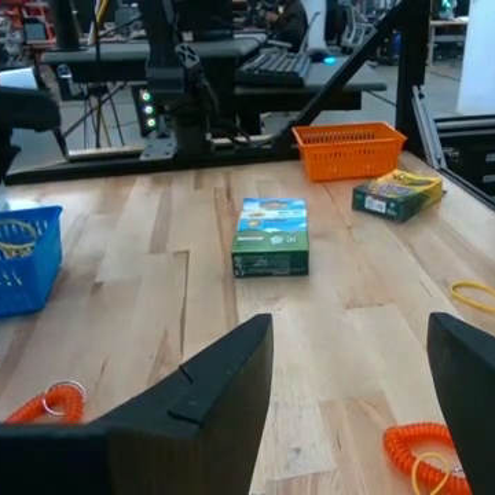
The blue tray at (8,283) sits 14.0 inches from the gripper's fingertips.
